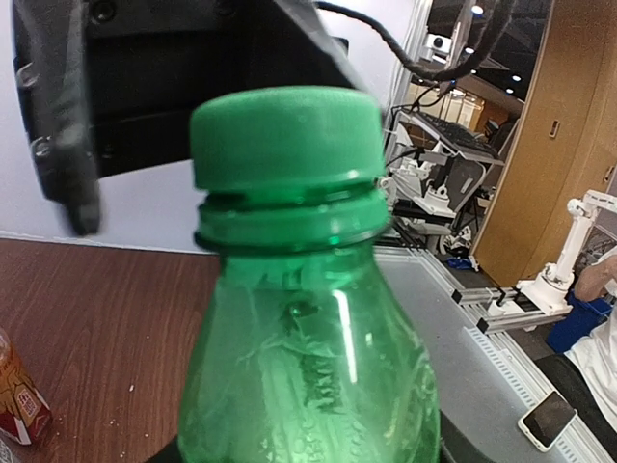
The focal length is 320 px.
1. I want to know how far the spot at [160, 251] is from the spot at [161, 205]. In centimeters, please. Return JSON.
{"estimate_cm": 10.1}
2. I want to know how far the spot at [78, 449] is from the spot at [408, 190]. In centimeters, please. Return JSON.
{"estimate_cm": 130.9}
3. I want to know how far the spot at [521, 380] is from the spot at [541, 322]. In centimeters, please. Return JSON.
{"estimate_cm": 29.6}
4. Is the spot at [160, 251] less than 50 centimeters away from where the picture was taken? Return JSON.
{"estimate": false}
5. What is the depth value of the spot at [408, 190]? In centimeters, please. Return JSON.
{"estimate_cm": 129.4}
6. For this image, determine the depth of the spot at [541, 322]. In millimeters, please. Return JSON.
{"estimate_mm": 729}
